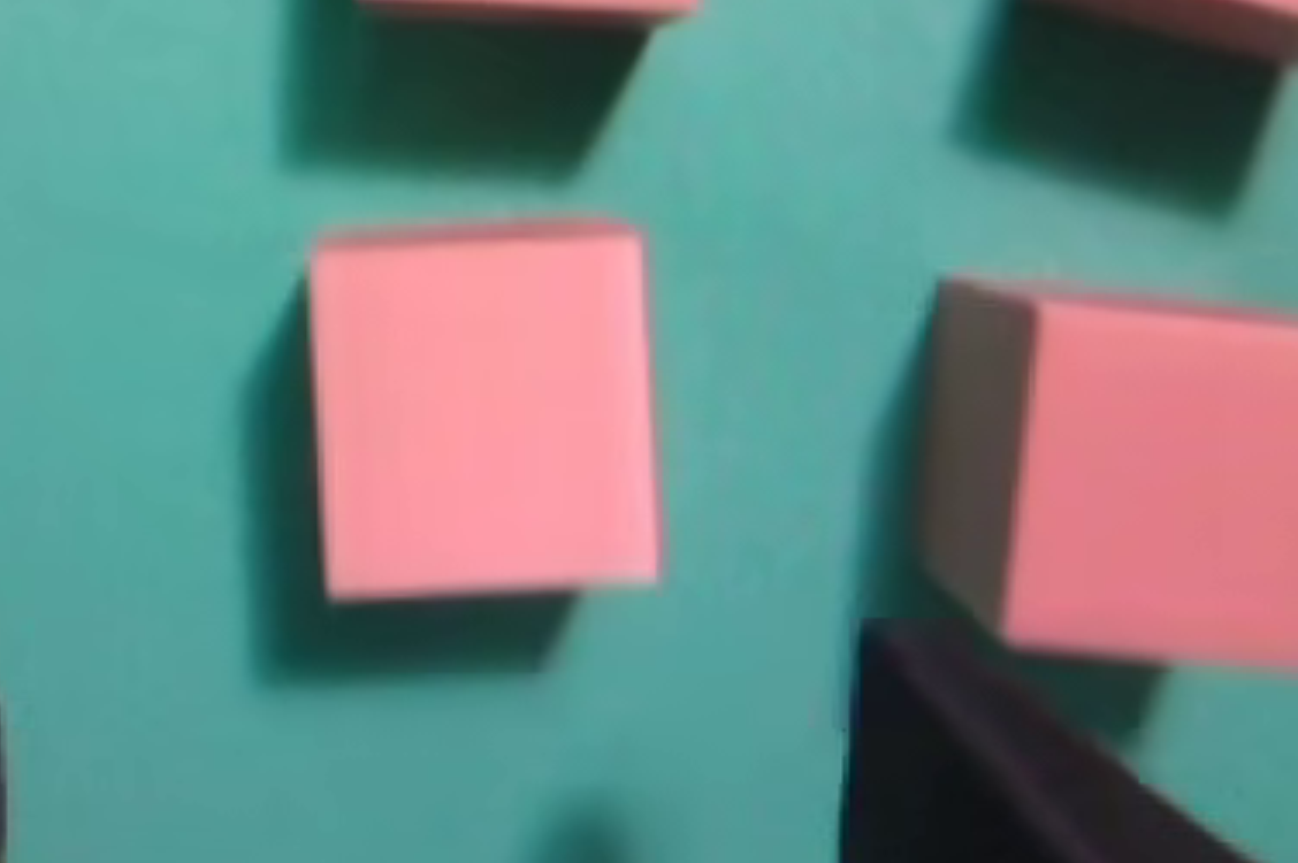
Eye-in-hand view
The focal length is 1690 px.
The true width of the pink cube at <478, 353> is 0.029 metres.
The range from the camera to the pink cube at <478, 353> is 0.147 metres.
